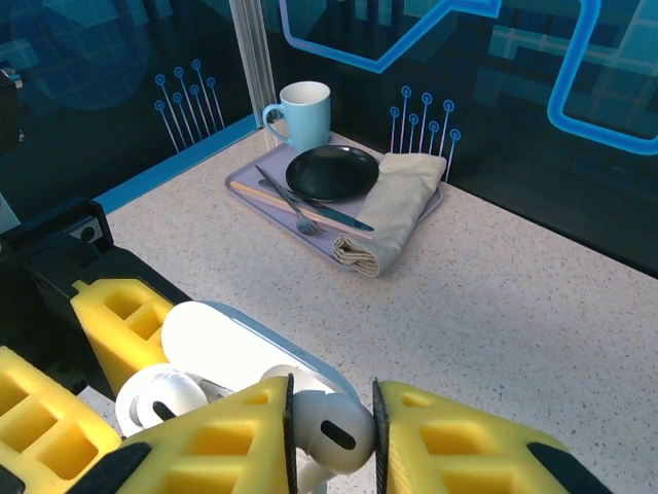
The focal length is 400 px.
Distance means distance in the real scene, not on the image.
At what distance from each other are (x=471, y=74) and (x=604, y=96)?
0.518 feet

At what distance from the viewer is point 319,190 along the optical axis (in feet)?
2.06

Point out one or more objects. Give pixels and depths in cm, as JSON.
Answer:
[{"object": "tray", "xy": [239, 177], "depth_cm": 68.1}, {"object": "white earbud", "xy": [329, 432], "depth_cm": 8.2}, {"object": "mug", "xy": [306, 113], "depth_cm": 64.8}]

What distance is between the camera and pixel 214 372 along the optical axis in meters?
0.11

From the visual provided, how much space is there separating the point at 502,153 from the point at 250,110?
534mm

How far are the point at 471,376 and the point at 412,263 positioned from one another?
16.6 centimetres

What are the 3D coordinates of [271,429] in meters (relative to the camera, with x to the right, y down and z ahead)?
(-0.010, 0.030, 0.067)

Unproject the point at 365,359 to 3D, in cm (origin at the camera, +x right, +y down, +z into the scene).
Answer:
(3.9, 12.1, 44.8)

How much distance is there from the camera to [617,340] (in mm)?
445

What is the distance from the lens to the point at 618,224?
19.71 inches

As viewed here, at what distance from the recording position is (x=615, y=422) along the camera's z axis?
1.267 ft

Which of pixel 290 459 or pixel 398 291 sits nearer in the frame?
pixel 290 459

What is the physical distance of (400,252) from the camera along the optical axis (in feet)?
1.81

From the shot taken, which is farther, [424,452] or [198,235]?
[198,235]

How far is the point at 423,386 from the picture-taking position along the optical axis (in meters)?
0.42

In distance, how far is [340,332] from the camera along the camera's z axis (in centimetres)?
47.3

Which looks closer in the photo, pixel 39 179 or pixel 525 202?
pixel 525 202

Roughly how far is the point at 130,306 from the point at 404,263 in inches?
17.34
